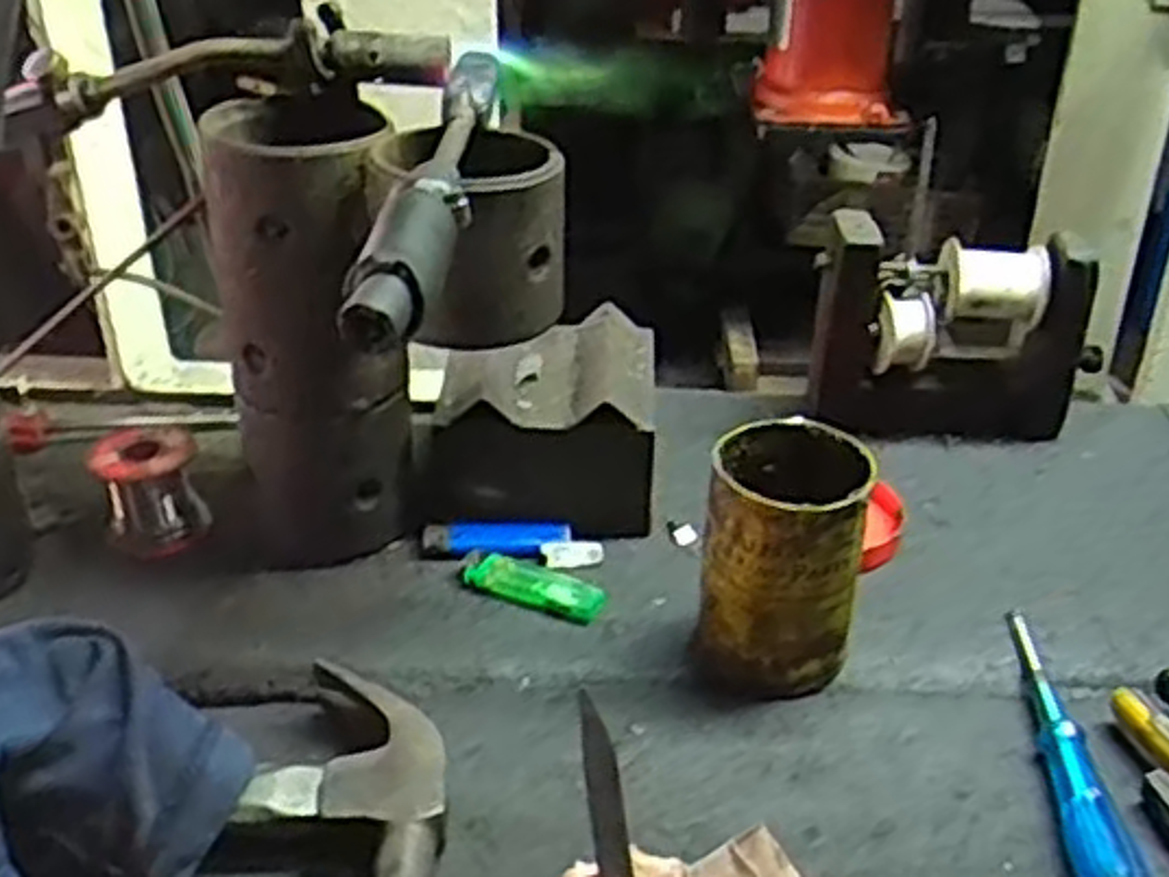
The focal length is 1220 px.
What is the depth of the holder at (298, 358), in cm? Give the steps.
Opposite edges: (283, 94), (319, 568)
Real size ~ 24.4 cm
Apparent size = sqrt((319 - 283)**2 + (568 - 94)**2) = 475 px
Distance from the camera = focal length * real size / apparent size = 1220 * 24.4 / 475 = 62.7 cm
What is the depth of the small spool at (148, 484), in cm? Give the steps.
Opposite edges: (135, 427), (164, 557)
Real size ~ 7.4 cm
Apparent size = sqrt((164 - 135)**2 + (557 - 427)**2) = 133 px
Distance from the camera = focal length * real size / apparent size = 1220 * 7.4 / 133 = 67.9 cm
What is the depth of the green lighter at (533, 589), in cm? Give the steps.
Opposite edges: (464, 565), (603, 608)
Real size ~ 7.6 cm
Apparent size = sqrt((603 - 464)**2 + (608 - 565)**2) = 145 px
Distance from the camera = focal length * real size / apparent size = 1220 * 7.6 / 145 = 63.9 cm
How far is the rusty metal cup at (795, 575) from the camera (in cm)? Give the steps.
Opposite edges: (801, 415), (767, 699)
Real size ~ 13.8 cm
Apparent size = sqrt((801 - 767)**2 + (699 - 415)**2) = 286 px
Distance from the camera = focal length * real size / apparent size = 1220 * 13.8 / 286 = 58.9 cm
